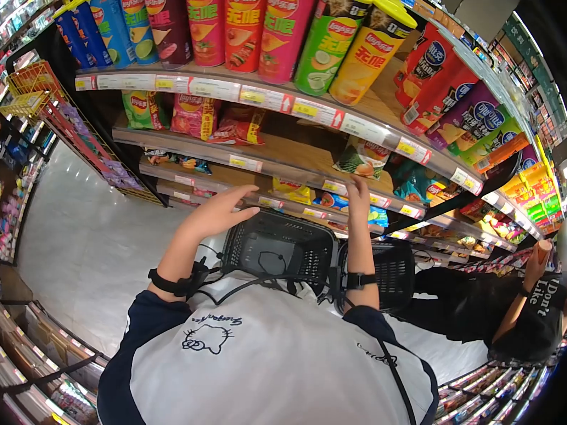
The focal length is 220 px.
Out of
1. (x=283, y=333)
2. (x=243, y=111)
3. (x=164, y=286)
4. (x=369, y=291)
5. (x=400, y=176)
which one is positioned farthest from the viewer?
(x=400, y=176)

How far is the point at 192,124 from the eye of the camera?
51.3 cm

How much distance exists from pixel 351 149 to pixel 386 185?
189 mm

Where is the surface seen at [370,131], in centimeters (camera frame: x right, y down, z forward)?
(17.1, -15.4, 38.0)

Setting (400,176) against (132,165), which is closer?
(400,176)

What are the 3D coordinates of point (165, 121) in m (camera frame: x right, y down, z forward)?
(-0.349, -0.272, 0.543)

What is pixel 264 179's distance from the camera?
86.7 cm

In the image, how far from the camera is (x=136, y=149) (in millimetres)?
681

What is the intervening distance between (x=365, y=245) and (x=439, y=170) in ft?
0.837

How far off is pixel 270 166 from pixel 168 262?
39.6 centimetres

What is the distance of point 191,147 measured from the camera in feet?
2.001

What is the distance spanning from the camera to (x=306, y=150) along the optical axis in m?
0.614

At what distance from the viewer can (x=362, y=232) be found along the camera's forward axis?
0.437 metres

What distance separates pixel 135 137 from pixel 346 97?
2.173ft

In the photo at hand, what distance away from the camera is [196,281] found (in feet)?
1.217

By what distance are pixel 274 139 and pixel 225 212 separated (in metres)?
0.340

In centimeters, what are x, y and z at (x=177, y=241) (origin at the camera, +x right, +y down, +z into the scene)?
(-16.3, 4.7, 31.0)

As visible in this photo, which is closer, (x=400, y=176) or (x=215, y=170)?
(x=400, y=176)

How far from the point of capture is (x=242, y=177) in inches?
33.62

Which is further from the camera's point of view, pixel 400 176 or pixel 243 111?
pixel 400 176

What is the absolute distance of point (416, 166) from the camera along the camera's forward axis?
1.866 ft

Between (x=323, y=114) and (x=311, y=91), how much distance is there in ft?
0.159

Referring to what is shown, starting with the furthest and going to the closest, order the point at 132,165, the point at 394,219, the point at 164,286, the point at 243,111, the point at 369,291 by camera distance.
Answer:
1. the point at 394,219
2. the point at 132,165
3. the point at 243,111
4. the point at 369,291
5. the point at 164,286
